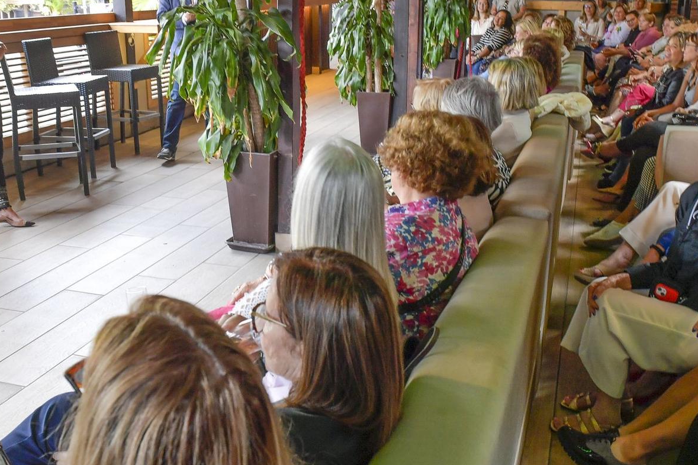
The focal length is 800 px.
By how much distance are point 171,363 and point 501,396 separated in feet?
2.48

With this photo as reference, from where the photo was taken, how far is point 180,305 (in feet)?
3.13

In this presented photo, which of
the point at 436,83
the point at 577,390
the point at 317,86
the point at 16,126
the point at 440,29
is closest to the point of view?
the point at 577,390

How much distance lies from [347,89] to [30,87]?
2.48 meters

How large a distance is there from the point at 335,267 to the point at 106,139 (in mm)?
5960

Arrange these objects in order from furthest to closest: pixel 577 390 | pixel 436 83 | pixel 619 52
1. pixel 619 52
2. pixel 436 83
3. pixel 577 390

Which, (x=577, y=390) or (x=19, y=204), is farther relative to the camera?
(x=19, y=204)

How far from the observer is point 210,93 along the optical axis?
396cm

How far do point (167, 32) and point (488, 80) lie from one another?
164 cm

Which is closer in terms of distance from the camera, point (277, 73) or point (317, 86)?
point (277, 73)

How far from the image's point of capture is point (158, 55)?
4.18 m

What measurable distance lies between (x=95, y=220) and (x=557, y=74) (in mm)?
3254

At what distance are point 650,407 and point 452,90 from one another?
5.70 feet

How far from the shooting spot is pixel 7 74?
199 inches

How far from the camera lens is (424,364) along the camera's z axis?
1.51 meters

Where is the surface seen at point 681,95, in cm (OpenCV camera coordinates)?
(233, -97, 575)

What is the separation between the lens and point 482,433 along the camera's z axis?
4.25 feet

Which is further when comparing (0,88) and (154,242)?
(0,88)

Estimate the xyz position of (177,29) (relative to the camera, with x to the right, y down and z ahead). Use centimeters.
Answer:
(-134, -158, 617)

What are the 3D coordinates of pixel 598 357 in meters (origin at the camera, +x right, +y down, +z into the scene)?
(0.76, 0.38, 2.49)

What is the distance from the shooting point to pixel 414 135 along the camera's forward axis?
90.1 inches

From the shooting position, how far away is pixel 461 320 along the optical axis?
1.70 meters

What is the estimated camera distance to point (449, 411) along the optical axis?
132cm
